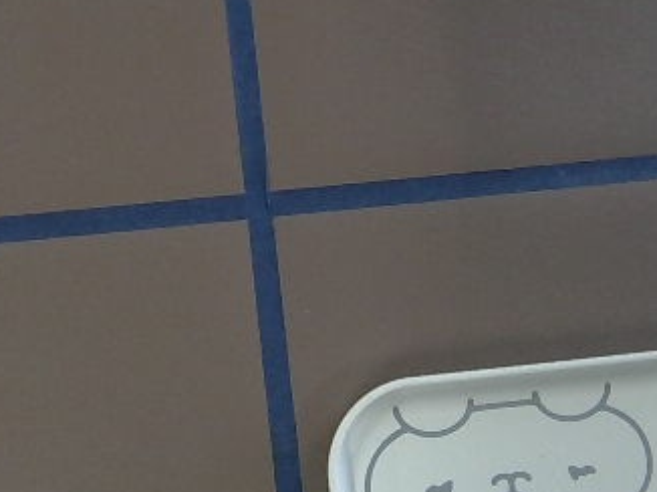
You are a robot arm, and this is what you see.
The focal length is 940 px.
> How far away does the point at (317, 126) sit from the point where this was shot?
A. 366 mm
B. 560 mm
A
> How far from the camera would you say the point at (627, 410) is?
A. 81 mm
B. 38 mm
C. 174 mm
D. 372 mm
D
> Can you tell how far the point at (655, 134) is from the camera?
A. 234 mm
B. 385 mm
B
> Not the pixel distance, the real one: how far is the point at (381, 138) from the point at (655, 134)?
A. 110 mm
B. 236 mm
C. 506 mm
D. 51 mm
A
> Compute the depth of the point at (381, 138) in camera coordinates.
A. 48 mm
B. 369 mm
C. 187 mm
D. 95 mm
B
